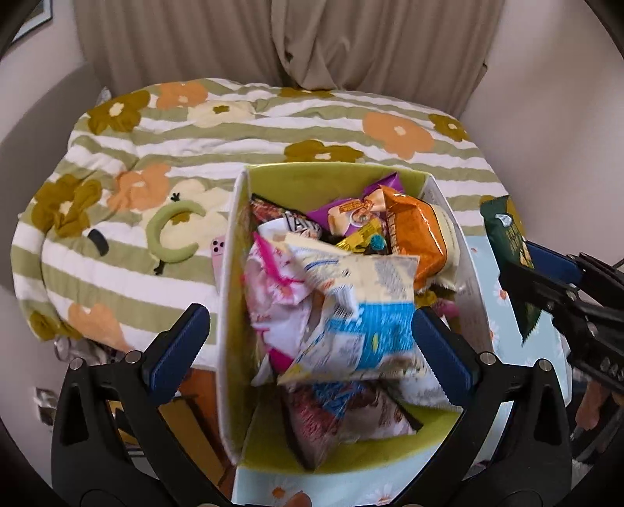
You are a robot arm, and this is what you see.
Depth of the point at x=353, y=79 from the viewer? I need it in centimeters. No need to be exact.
About 89 centimeters from the camera.
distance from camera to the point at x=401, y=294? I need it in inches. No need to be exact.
Approximately 5 inches.
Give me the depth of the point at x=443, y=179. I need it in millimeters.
Estimated at 693 millimeters.
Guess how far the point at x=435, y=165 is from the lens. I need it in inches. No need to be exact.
Estimated at 28 inches.
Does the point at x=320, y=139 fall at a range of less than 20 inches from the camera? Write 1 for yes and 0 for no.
0
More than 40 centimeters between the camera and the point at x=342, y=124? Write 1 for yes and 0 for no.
1
